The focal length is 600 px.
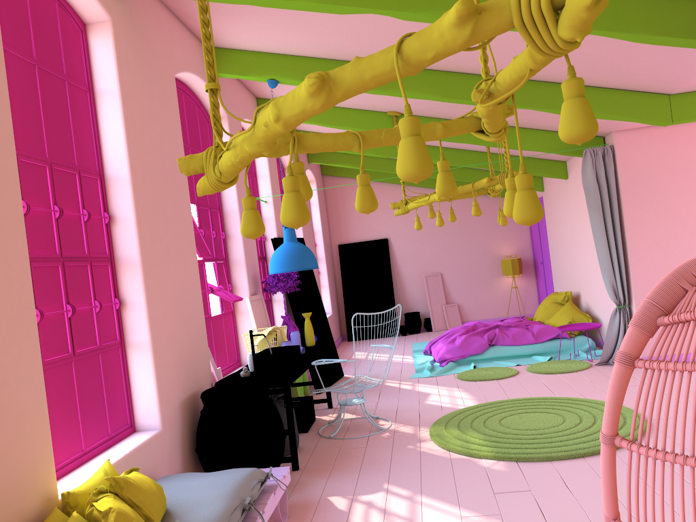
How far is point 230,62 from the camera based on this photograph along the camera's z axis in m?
6.22

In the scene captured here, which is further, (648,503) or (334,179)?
(334,179)

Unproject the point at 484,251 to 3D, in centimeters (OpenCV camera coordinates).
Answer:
(308, -36, 1355)

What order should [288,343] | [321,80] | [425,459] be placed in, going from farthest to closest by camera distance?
1. [288,343]
2. [425,459]
3. [321,80]

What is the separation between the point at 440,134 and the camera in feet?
8.98

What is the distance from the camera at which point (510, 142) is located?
7.90 meters

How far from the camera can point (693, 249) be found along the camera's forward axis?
7357 mm

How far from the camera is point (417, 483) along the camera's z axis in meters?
4.51

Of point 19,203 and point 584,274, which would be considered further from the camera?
point 584,274

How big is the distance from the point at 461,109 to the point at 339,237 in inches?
268

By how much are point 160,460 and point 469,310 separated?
1032cm

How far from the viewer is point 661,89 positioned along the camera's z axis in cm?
565

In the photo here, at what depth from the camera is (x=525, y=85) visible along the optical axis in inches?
232

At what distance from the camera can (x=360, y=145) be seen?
264 centimetres

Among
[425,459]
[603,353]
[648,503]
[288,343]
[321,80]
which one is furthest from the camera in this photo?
[603,353]

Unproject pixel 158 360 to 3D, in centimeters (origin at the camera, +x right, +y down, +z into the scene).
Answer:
(-134, 66, 427)

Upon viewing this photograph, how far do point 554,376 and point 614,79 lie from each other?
3.65 m

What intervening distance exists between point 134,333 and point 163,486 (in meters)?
1.12

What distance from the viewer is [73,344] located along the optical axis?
3.63 m

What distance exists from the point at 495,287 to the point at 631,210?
6.21 m

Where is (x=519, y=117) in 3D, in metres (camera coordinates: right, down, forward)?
(2.11, -1.84, 7.41)

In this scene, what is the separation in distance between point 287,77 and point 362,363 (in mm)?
5489

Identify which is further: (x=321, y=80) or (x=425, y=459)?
(x=425, y=459)
